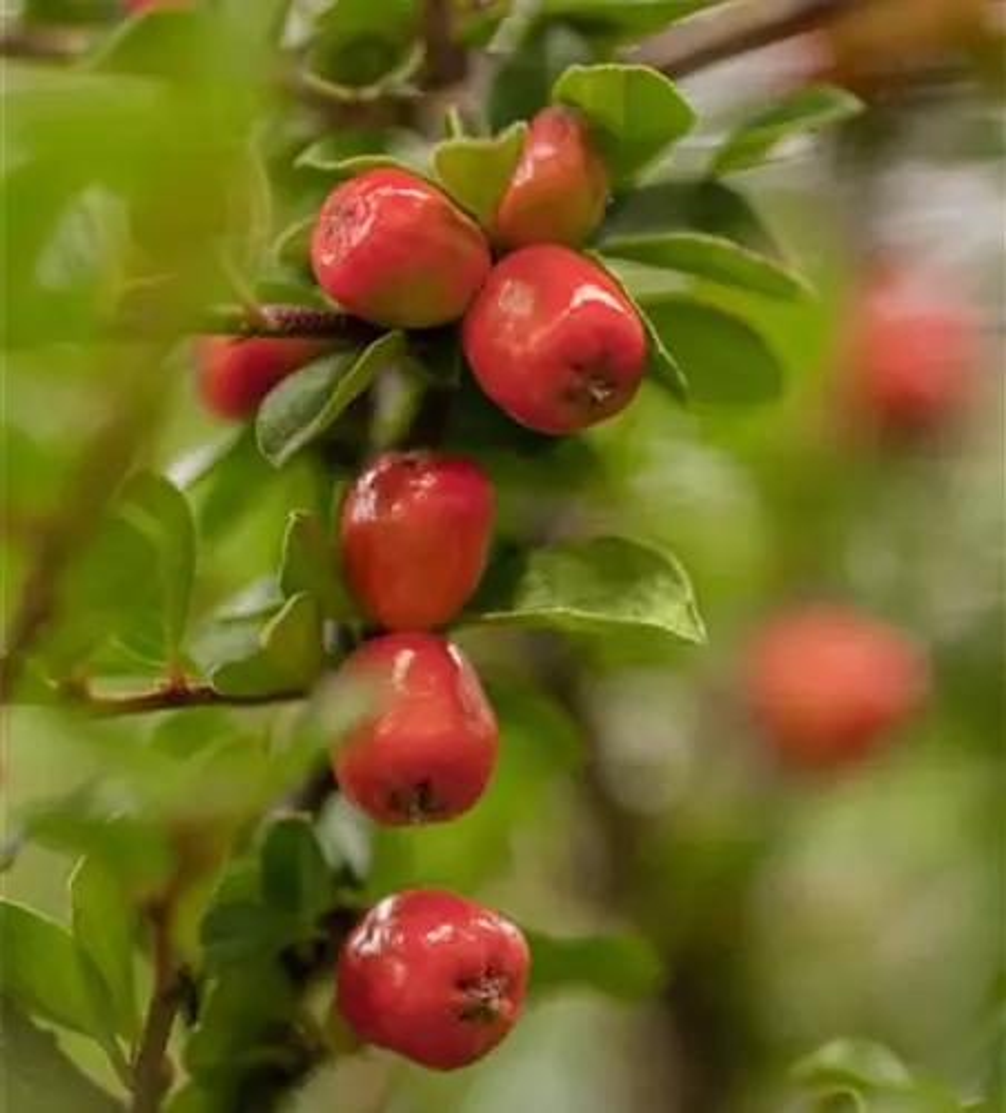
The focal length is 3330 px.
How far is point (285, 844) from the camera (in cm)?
14.9
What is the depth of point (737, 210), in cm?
15.7
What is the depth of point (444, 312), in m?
0.14
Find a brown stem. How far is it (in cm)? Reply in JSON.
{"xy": [172, 700], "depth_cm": 13.9}
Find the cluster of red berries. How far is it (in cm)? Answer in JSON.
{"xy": [428, 501], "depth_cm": 13.9}
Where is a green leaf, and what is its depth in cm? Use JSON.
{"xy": [590, 591], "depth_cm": 14.5}
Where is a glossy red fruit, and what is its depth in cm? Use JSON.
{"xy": [432, 978], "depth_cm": 13.8}
